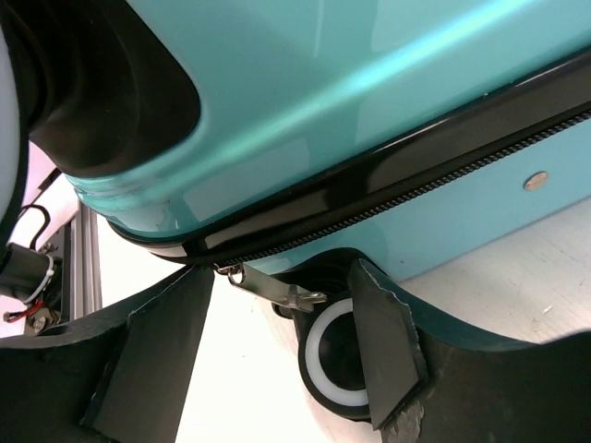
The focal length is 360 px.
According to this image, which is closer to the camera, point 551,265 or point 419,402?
point 419,402

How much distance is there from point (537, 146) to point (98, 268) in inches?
17.39

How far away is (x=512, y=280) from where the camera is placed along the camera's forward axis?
0.176 metres

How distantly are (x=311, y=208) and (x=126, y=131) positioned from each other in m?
0.058

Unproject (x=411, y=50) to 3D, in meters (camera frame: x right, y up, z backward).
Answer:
(0.029, 0.044, -0.089)

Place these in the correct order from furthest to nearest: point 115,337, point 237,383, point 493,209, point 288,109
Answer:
point 237,383 → point 493,209 → point 288,109 → point 115,337

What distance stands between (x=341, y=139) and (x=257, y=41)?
0.115ft

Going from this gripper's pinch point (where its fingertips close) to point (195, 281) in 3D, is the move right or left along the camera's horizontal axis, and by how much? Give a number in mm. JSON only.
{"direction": "left", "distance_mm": 29}

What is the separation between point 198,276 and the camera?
0.132m

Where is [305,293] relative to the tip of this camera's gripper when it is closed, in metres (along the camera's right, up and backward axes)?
(0.011, -0.014, -0.018)

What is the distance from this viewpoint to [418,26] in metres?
0.086

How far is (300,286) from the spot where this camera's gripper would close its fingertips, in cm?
2.5

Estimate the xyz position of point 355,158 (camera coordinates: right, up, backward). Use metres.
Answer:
(0.018, 0.021, -0.108)

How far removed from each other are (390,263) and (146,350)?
4.92 inches

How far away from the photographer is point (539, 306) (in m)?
0.165

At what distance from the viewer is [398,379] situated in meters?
0.090

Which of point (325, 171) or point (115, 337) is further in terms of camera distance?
point (325, 171)

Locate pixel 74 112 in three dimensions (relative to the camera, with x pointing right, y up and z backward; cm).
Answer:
(-5.6, 2.9, -9.0)

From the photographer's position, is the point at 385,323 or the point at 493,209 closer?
the point at 385,323

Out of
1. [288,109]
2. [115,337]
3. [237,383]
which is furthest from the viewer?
[237,383]

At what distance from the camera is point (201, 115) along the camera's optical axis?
0.304 feet

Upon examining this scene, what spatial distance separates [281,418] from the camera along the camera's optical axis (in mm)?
209

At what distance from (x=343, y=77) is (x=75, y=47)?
0.204 feet

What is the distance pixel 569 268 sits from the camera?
16.5 cm

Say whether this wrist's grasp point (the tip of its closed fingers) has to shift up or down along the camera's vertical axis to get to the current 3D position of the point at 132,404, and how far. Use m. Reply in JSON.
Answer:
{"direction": "down", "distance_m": 0.023}

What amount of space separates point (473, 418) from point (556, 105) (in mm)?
95

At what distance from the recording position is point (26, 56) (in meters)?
0.078
